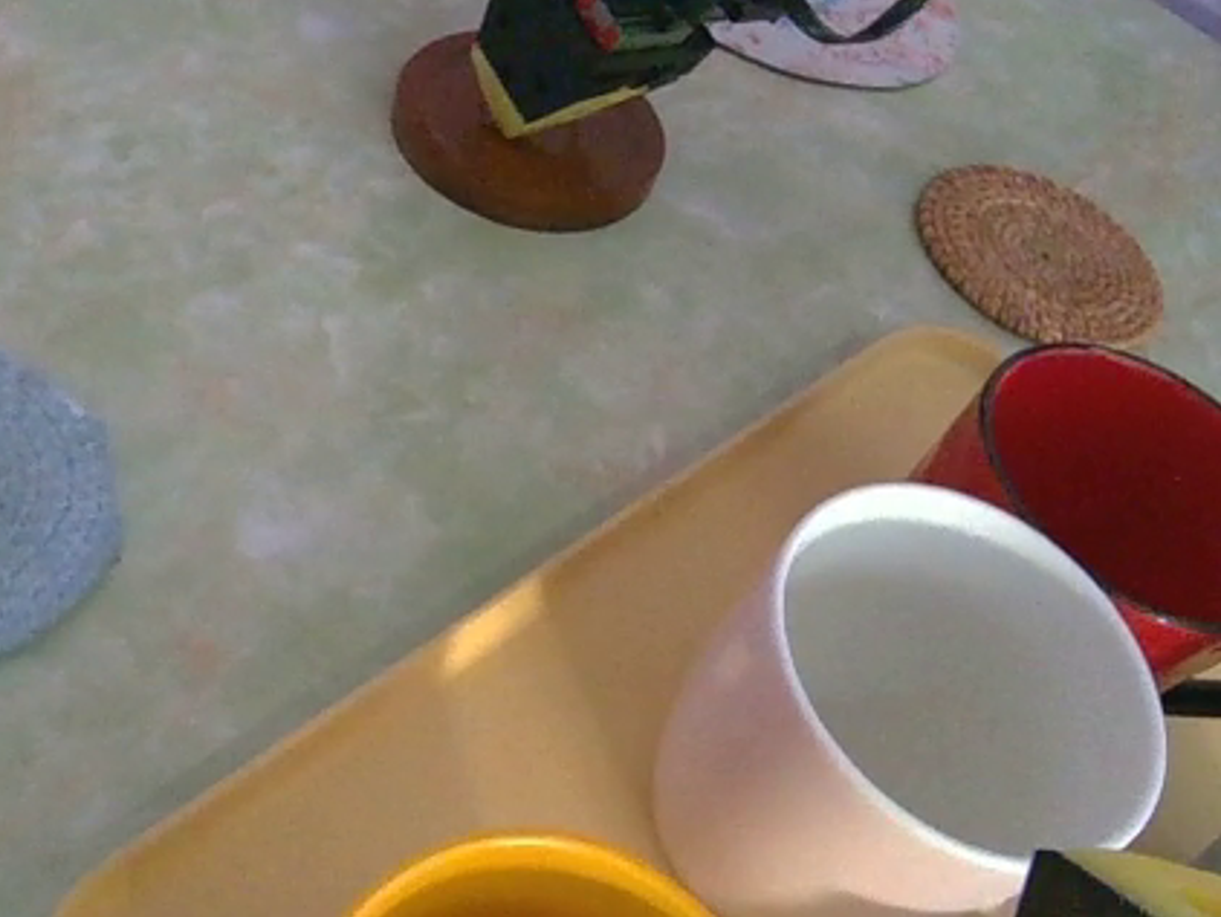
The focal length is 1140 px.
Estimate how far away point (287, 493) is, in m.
0.334
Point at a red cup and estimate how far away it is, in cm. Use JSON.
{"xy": [1141, 493], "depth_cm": 32.4}
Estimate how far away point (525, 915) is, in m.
0.205
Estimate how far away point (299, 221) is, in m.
0.401
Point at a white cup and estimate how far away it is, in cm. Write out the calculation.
Location: (924, 710)
Endpoints: (657, 826), (1111, 609)
Span in the image = √((1111 − 657)² + (826 − 609)²) = 503 px
Actual span ≈ 11.2 cm
Distance from the camera = focal length × actual span / span in the image = 1140 × 11.2 / 503 = 25.4 cm
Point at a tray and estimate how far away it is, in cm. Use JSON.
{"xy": [504, 710], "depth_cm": 30.4}
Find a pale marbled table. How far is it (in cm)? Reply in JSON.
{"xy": [244, 218], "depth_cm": 39.7}
